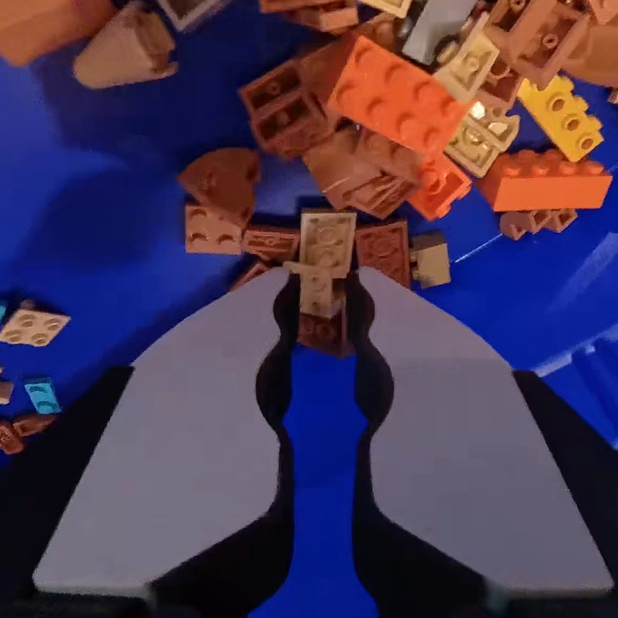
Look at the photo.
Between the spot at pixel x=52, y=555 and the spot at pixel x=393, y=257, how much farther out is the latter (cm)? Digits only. 11.3
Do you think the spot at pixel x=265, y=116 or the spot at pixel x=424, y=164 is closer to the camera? spot at pixel x=265, y=116
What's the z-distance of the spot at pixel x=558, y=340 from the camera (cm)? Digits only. 15.5
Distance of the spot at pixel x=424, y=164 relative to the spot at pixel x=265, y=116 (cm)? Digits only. 4.8
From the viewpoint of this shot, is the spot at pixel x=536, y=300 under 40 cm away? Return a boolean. True
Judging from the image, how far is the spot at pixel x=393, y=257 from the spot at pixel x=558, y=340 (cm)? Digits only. 5.4
